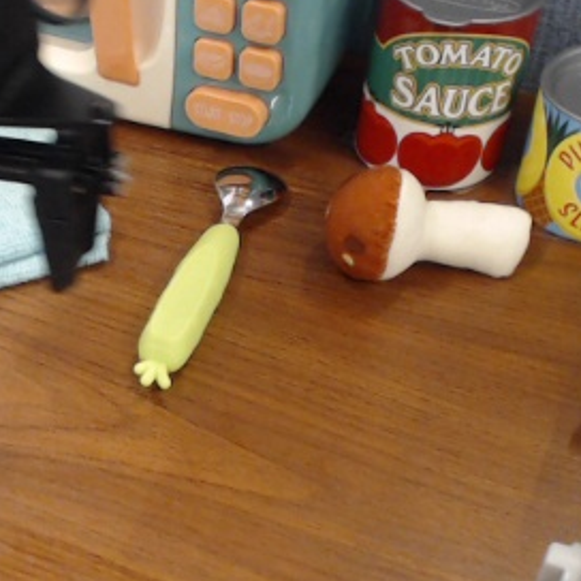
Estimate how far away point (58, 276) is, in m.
0.429
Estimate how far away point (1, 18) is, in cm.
38.6
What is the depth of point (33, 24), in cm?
40.8
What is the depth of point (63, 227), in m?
0.410
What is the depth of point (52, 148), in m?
0.409
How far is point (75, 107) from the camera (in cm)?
39.2
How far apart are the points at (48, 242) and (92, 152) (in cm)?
3.3
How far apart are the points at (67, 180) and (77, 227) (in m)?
0.019
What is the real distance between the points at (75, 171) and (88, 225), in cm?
4.4
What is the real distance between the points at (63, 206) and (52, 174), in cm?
1.1
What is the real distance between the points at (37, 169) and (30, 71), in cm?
3.2
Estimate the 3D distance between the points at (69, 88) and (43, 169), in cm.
2.6
